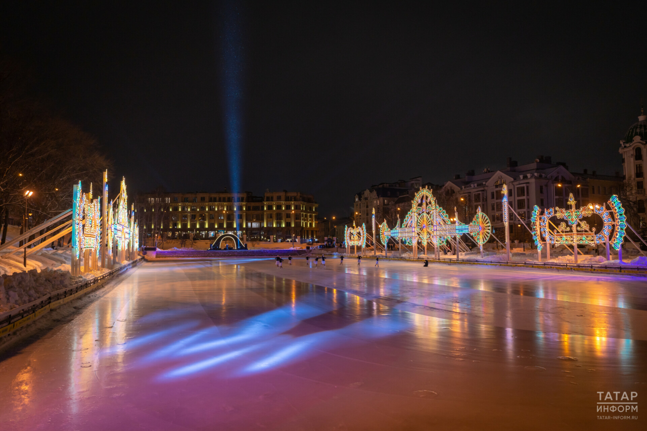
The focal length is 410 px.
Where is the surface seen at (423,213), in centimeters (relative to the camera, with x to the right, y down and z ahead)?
(1167, -18, 4847)

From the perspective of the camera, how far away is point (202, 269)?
34.9m

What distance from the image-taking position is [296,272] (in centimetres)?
3047

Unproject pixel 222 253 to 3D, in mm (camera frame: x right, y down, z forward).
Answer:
(-16653, 6229, 68125)

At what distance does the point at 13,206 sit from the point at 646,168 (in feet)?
251

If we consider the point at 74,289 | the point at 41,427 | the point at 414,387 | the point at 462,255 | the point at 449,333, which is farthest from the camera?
the point at 462,255

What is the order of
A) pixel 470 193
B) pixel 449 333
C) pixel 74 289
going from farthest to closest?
pixel 470 193, pixel 74 289, pixel 449 333

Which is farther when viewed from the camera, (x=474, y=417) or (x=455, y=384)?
(x=455, y=384)

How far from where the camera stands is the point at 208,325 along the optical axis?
36.2ft

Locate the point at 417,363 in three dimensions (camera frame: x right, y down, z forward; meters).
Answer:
(1.67, 2.63, 7.37)

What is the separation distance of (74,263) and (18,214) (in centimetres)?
3679

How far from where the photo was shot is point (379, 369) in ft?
23.2

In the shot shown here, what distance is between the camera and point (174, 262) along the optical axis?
157ft

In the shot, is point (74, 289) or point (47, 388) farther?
point (74, 289)

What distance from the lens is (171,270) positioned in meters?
35.1

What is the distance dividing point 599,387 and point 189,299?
548 inches

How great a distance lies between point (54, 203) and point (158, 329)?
3342 centimetres

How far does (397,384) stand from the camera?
6301 millimetres

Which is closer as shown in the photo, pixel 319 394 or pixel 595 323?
pixel 319 394

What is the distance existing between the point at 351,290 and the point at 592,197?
68.0 meters

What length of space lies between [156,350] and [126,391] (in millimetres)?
2458

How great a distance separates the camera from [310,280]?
23.9m

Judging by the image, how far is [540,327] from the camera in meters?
10.3
